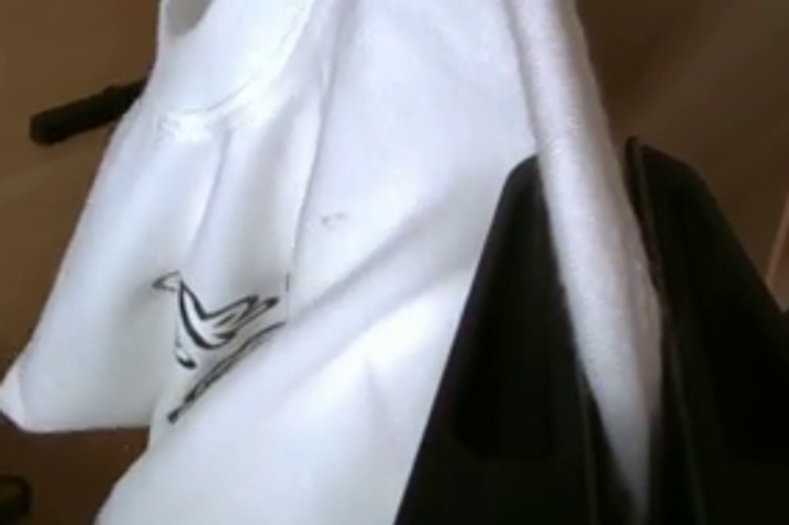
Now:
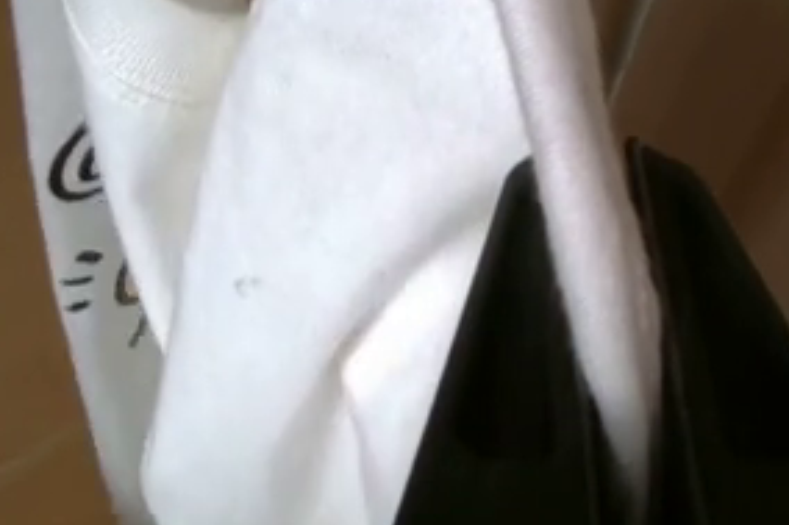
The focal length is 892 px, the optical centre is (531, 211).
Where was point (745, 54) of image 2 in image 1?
out of view
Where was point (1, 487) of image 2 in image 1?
out of view
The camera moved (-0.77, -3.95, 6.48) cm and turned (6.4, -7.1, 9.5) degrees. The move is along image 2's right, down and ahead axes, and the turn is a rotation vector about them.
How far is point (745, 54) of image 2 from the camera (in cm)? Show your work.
In image 1: out of view, so can't triangulate
Depth ≈ 71.7 cm
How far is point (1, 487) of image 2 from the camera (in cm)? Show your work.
In image 1: out of view, so can't triangulate
Depth ≈ 106.7 cm
